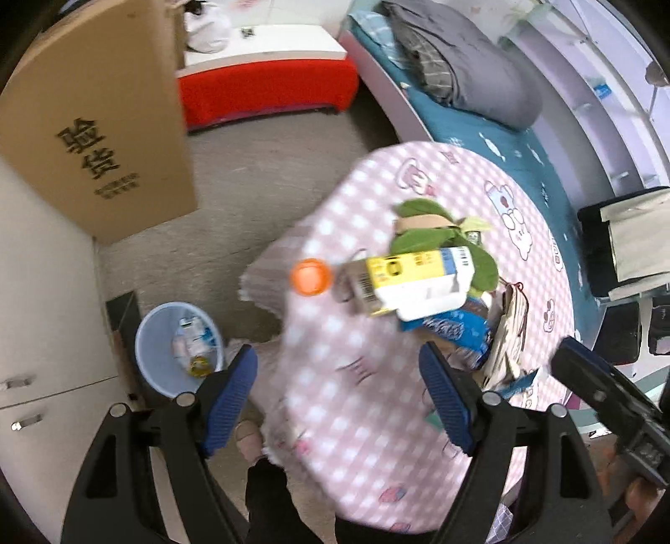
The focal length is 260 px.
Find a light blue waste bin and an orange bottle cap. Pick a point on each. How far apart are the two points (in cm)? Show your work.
Light blue waste bin: at (178, 347), depth ~ 68.7 cm
Orange bottle cap: at (310, 277), depth ~ 20.2 cm
Difference across the image ~ 53.1 cm
Depth difference = 68.7 - 20.2 = 48.5 cm
Straight-line distance = sqrt(difference across the image**2 + depth difference**2) = sqrt(53.1**2 + 48.5**2) = 71.9 cm
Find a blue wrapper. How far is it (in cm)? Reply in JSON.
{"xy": [456, 330], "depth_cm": 21.0}
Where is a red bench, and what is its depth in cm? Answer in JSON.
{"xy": [268, 88], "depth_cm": 77.2}
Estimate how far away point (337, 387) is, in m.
0.201
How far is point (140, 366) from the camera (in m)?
0.479
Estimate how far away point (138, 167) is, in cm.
48.1
